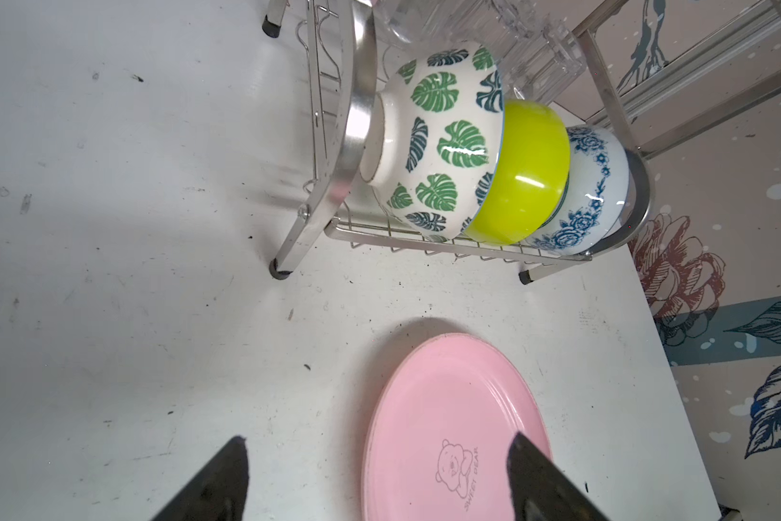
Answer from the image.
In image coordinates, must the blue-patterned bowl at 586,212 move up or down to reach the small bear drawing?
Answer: down
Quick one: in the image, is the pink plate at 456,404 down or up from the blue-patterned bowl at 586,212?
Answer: down
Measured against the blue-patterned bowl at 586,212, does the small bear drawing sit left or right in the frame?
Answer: left
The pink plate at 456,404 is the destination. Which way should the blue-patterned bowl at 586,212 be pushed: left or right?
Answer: left
